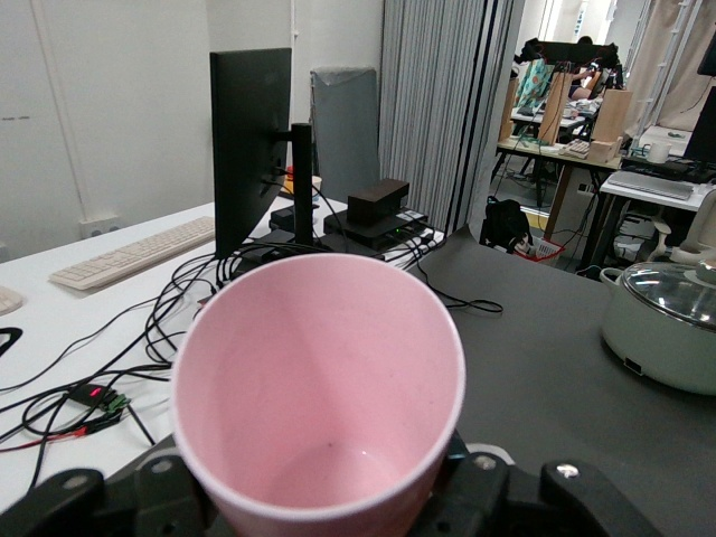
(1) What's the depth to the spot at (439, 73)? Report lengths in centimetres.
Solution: Roughly 219.0cm from the viewpoint.
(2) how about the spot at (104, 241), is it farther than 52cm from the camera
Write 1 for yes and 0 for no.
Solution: 1
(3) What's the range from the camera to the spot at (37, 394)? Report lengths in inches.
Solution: Approximately 24.8in.
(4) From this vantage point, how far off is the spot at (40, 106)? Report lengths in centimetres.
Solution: About 176.4cm.
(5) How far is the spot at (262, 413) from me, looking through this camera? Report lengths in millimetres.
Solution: Close to 150mm.
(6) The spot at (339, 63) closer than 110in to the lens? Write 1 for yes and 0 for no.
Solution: 1
